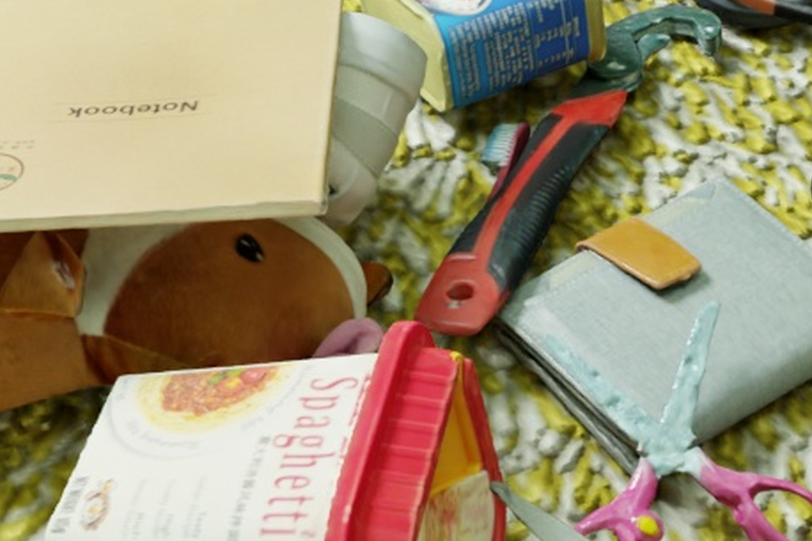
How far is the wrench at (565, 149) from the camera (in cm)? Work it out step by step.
Opposite edges: (679, 5), (417, 319)
Physical size across the view ~ 18.3 cm
Size in the image = sqrt((679 - 417)**2 + (319 - 5)**2) = 409 px
Focal length ~ 1630 px
Depth = focal length * physical size / size in the image = 1630 * 18.3 / 409 = 72.9 cm
